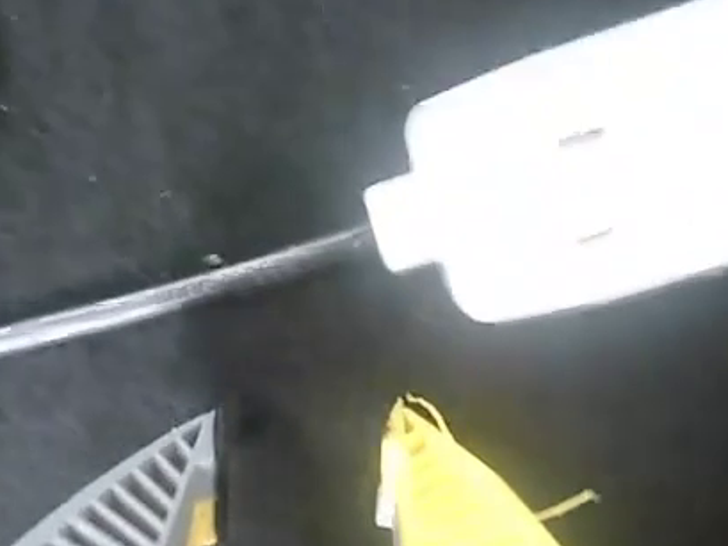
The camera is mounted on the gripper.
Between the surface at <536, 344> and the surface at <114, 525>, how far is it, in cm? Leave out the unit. 6.7
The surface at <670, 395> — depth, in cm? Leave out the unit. 12.9
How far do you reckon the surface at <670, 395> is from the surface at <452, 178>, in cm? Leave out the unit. 5.6
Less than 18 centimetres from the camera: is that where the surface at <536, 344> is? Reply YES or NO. YES
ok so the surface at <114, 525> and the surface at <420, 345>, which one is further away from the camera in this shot surface at <420, 345>
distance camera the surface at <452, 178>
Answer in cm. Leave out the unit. 10.0
